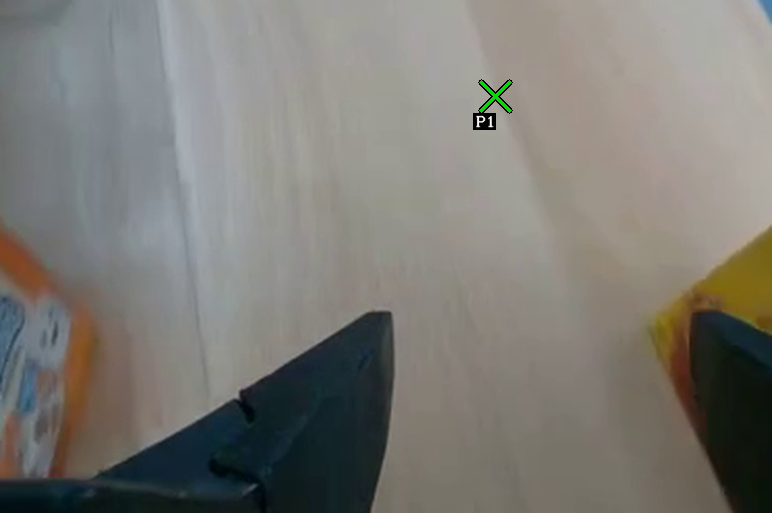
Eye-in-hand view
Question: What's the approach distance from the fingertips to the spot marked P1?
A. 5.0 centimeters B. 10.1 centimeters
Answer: B.

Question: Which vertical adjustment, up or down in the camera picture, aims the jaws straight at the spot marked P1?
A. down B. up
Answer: B.

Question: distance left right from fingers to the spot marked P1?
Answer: 0.9 centimeters to the left

